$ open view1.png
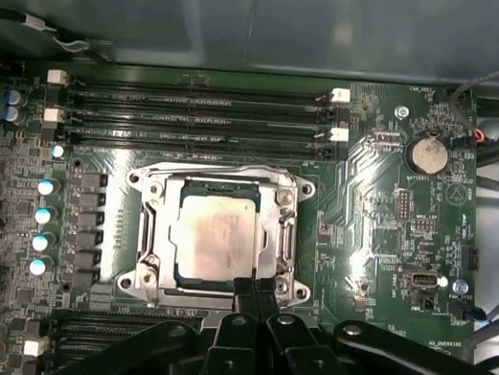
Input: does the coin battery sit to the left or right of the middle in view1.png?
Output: right
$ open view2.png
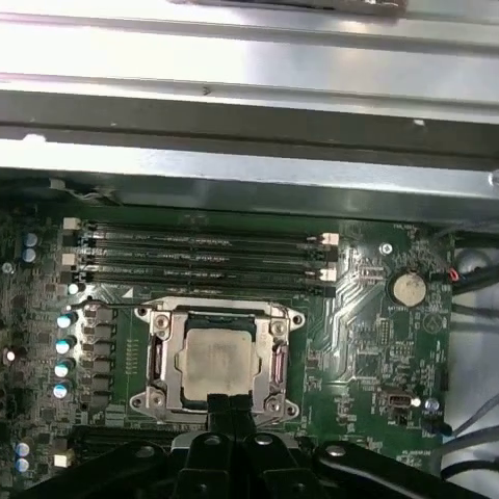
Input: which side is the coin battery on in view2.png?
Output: right
